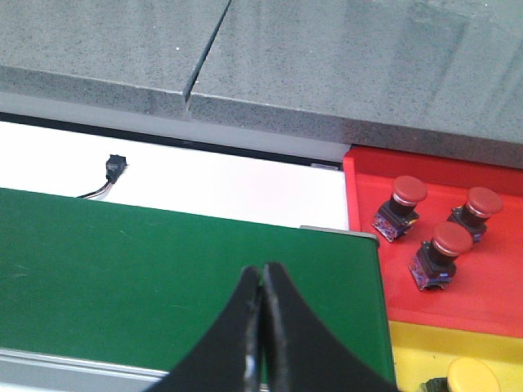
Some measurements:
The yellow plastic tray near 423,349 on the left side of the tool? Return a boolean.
false
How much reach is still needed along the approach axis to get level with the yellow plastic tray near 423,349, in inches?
approx. 8.3 in
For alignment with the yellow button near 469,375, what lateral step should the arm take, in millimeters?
150 mm right
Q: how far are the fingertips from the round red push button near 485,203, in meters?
approx. 0.395 m
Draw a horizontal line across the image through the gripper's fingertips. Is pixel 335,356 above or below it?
below
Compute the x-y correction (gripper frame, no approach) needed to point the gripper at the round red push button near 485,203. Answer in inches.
9.3 in right / 3.8 in down
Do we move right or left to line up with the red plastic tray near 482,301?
right
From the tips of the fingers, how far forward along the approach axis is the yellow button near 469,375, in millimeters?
approx. 134 mm
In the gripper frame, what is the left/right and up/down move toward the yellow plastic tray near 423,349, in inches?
6.0 in right / 8.2 in down
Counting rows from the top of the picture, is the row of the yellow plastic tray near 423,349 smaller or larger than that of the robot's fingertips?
larger
